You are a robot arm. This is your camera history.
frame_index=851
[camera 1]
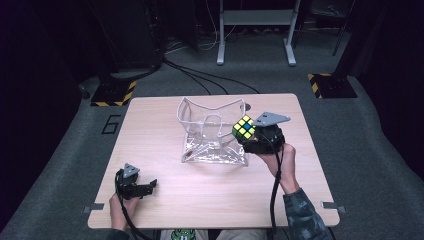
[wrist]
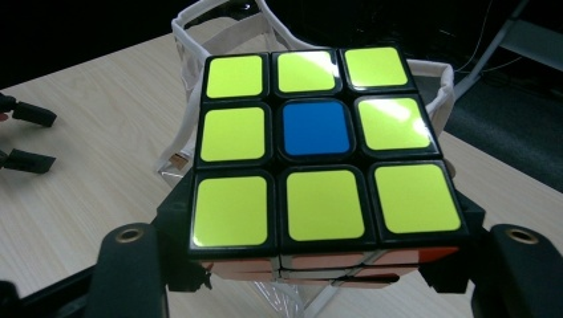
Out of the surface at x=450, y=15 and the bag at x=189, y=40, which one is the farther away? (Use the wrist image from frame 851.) Of the surface at x=450, y=15 and the bag at x=189, y=40, the one farther from the camera is the surface at x=450, y=15.
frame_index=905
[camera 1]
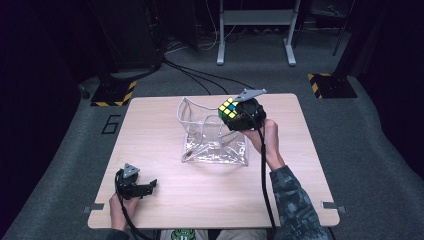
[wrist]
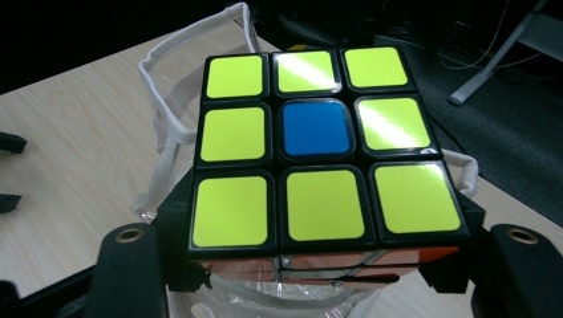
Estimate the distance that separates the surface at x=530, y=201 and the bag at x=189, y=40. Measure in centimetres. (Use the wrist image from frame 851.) Between the surface at x=530, y=201 and the bag at x=189, y=40, the distance is 46.5 cm.
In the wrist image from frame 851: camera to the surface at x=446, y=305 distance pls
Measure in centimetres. Seen from the camera, the surface at x=446, y=305 lies at a depth of 28.8 cm.
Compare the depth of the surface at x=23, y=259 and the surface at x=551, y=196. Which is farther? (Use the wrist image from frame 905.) Out of the surface at x=23, y=259 and the surface at x=551, y=196, the one further from the camera is the surface at x=551, y=196.
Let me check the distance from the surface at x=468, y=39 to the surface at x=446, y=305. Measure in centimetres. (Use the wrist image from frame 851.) The segment joining the surface at x=468, y=39 and the surface at x=446, y=305 has a length of 215.5 cm.
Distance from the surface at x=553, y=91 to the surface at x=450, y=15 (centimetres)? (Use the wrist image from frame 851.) The surface at x=450, y=15 and the surface at x=553, y=91 sit about 79.9 cm from each other.
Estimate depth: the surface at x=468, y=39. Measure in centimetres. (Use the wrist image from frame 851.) Looking through the camera, the surface at x=468, y=39 is about 190.0 cm away.
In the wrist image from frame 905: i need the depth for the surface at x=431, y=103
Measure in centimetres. The surface at x=431, y=103 is at a depth of 154.3 cm.
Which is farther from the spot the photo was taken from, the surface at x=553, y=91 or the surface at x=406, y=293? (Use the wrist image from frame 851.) Out of the surface at x=553, y=91 and the surface at x=406, y=293, the one further from the camera is the surface at x=553, y=91.
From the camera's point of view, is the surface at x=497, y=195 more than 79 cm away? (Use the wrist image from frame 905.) Nope
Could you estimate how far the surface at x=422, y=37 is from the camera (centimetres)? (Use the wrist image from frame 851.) Looking through the camera, the surface at x=422, y=37 is about 185.6 cm away.
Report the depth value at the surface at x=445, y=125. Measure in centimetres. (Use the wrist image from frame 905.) Relative to the camera, the surface at x=445, y=125 sits at a depth of 145.3 cm.
